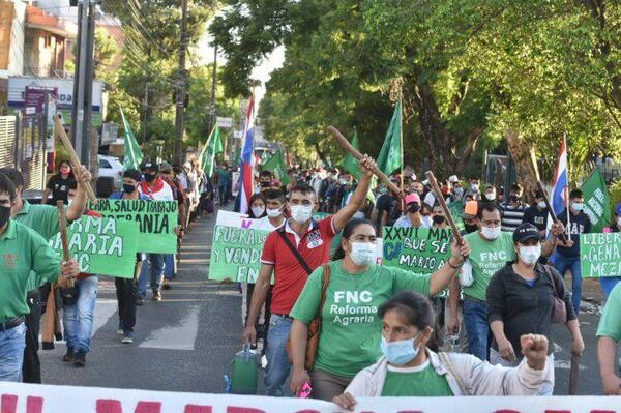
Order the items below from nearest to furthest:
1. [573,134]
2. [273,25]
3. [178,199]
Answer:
1. [178,199]
2. [573,134]
3. [273,25]

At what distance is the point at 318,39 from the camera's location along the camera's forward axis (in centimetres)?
3628

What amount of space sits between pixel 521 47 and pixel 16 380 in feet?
50.9

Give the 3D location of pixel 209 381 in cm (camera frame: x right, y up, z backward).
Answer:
(-87, -152, -1077)

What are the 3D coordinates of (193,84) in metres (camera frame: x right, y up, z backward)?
(-7.04, 7.32, -74.50)

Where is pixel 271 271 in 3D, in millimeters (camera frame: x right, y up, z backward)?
(-254, -427, -8141)

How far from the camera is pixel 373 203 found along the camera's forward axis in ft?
70.0

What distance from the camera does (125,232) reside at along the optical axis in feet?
40.3

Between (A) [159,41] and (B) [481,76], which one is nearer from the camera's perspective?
(B) [481,76]

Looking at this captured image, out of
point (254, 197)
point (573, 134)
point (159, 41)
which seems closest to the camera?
point (254, 197)

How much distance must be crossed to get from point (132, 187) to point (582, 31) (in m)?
8.21

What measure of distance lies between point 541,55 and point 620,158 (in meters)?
8.44

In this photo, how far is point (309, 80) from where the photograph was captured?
131 ft

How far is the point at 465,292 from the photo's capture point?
9.86m

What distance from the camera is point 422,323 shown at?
5.16 meters

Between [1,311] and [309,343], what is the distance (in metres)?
1.76

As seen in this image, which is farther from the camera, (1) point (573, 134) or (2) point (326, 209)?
(2) point (326, 209)

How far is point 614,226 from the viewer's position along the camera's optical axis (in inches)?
695

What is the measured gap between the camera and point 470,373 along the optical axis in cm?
527

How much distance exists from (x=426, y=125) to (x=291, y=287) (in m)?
34.2

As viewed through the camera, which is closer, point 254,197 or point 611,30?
point 254,197

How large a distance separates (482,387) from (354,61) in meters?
30.7

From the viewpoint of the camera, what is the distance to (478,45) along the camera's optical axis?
23250mm
